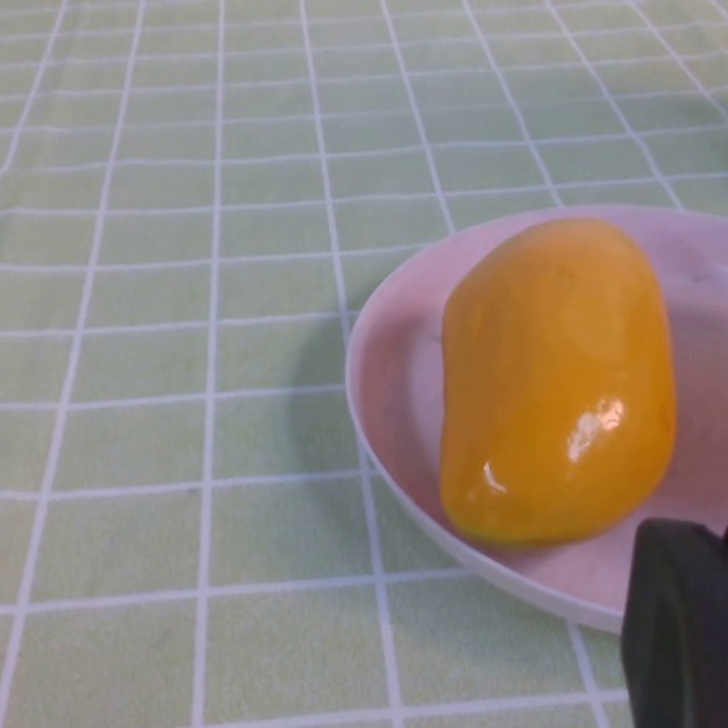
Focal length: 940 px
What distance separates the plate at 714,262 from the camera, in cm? 34.9 centimetres
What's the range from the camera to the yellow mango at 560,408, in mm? 228 millimetres
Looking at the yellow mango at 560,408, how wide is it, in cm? 5.9 centimetres
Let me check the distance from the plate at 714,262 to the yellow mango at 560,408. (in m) 0.155 metres
